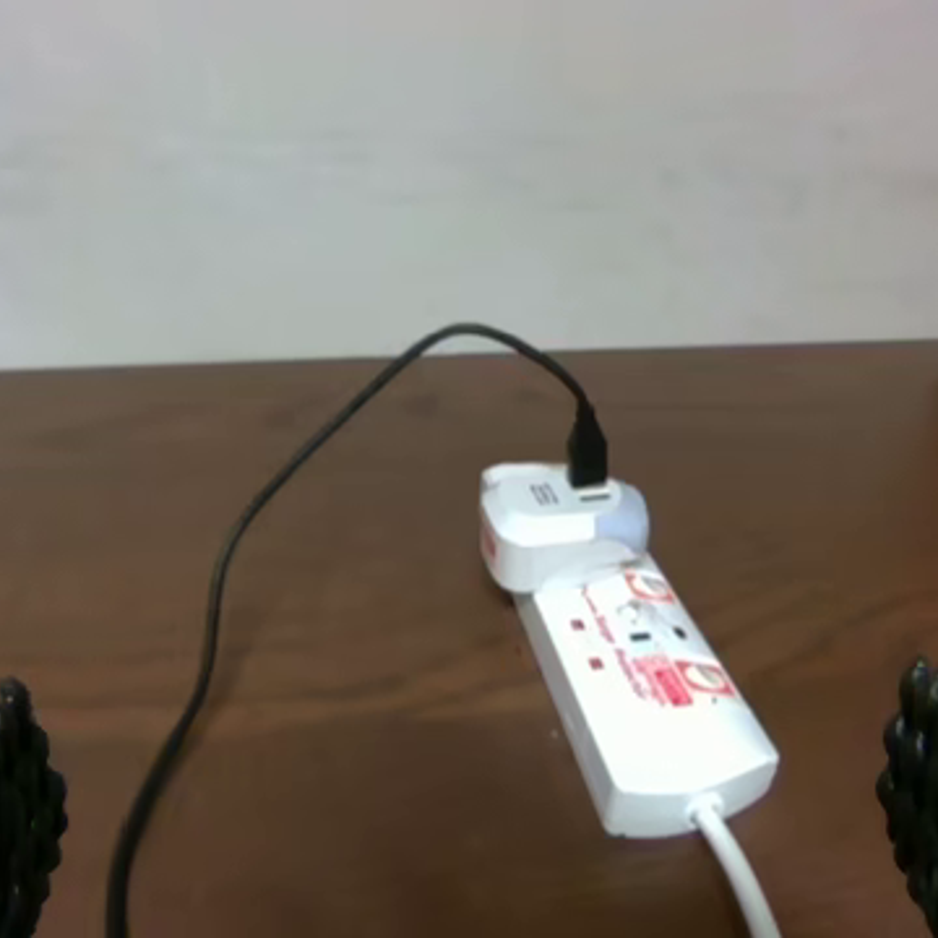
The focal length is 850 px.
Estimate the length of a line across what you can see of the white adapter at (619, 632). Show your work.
Physical span ≈ 15.7 cm
Endpoints: (545, 464), (707, 828)
Span in the image = sqrt((707 - 545)^2 + (828 - 464)^2) = 398 px
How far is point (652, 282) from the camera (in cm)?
63.1
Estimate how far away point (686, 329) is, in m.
0.656
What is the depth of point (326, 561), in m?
0.409
